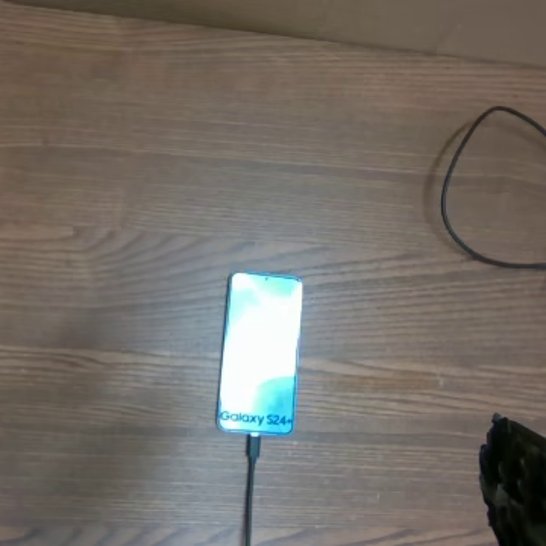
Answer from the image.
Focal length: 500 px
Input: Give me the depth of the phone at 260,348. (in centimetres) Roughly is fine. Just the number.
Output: 49
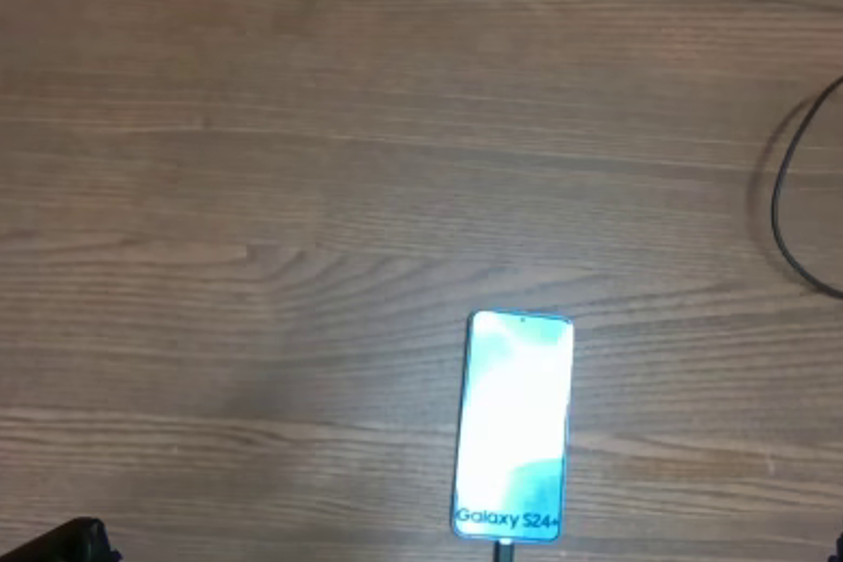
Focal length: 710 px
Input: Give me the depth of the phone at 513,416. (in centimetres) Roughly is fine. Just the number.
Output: 49
